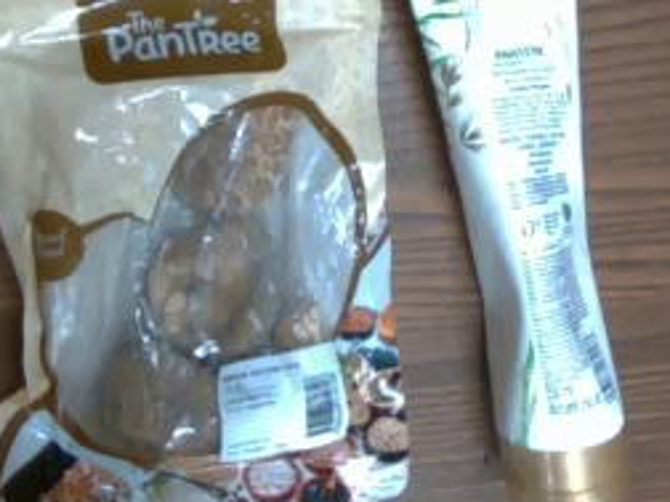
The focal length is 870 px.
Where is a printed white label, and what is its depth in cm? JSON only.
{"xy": [283, 389], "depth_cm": 31.5}
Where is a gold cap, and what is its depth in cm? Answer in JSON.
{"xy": [564, 482], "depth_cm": 31.0}
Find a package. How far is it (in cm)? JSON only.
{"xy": [163, 35], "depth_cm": 29.6}
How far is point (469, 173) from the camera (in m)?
0.316
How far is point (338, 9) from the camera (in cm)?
32.3
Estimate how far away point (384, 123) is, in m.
0.342
